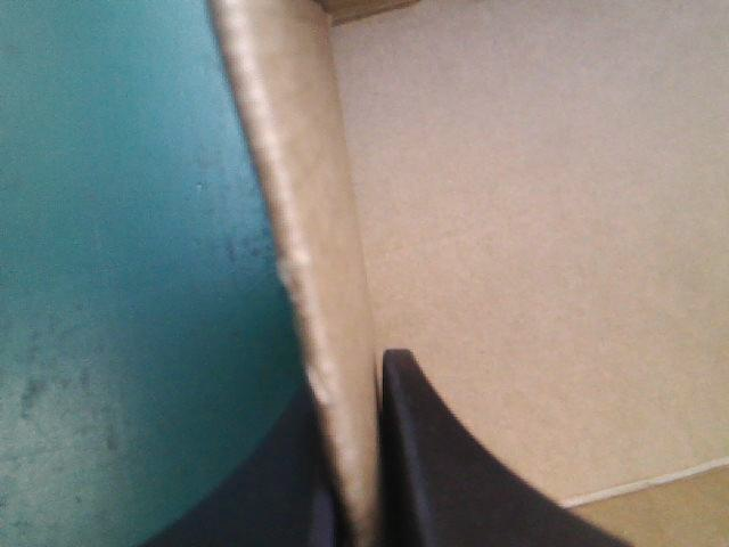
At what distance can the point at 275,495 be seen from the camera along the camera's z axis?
6.9 centimetres

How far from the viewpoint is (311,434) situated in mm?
84

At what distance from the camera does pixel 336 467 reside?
7.7 cm

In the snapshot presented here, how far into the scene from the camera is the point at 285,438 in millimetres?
84

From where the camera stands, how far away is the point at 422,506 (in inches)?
2.57

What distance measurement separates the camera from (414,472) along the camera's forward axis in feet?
0.24

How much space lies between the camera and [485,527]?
0.198ft

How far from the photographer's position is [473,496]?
0.07m
